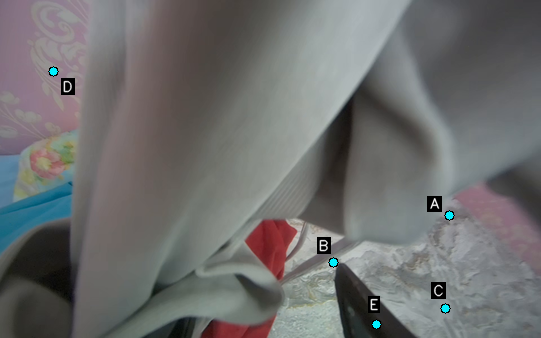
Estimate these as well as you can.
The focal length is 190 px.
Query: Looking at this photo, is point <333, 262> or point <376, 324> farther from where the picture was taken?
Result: Point <333, 262>
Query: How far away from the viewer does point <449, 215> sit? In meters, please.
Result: Roughly 0.539 metres
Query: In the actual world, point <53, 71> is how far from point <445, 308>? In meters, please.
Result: Roughly 0.763 metres
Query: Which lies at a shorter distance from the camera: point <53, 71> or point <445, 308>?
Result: Point <53, 71>
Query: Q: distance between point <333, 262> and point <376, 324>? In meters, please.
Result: Roughly 0.340 metres
